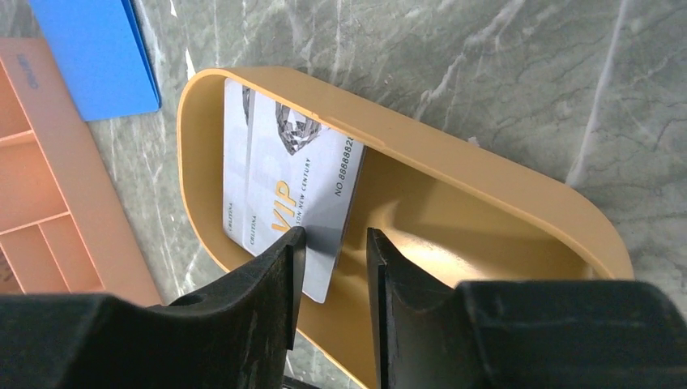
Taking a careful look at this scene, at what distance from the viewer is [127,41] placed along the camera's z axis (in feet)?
0.79

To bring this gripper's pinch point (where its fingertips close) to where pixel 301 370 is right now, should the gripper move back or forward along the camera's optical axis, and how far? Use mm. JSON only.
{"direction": "forward", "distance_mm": 103}

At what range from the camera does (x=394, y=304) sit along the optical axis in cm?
6.8

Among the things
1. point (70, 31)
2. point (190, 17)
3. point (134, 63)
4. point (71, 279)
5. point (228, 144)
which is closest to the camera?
point (228, 144)

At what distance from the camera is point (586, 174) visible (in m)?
0.11

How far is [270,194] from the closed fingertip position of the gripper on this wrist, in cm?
3.7

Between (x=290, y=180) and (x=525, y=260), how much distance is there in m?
0.10

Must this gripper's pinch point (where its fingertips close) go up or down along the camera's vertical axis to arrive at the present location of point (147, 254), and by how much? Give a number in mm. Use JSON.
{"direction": "down", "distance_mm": 44}

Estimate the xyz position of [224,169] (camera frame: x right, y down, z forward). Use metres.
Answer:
(-0.062, -0.011, 0.173)

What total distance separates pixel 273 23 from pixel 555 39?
12.2cm

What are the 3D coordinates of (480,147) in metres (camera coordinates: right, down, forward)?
(0.044, -0.015, 0.119)

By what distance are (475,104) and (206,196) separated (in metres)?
0.14

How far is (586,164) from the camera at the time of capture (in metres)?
0.11

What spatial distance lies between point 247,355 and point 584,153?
113 mm

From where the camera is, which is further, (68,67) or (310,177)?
(68,67)

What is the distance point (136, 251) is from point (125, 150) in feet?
0.38

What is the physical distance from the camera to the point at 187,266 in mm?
312

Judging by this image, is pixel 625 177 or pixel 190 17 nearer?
pixel 625 177

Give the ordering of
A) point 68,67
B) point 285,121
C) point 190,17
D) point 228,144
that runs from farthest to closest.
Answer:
point 68,67 > point 190,17 > point 228,144 > point 285,121

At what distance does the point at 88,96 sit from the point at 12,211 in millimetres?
144

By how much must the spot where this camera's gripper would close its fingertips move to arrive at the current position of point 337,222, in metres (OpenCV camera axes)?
(0.001, -0.007, -0.006)

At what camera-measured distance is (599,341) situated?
0.03 metres

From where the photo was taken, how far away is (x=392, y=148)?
10.2 cm

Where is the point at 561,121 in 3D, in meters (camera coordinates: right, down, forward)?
(0.068, -0.023, 0.112)

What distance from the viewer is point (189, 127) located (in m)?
0.17

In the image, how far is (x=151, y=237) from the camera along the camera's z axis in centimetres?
34.0
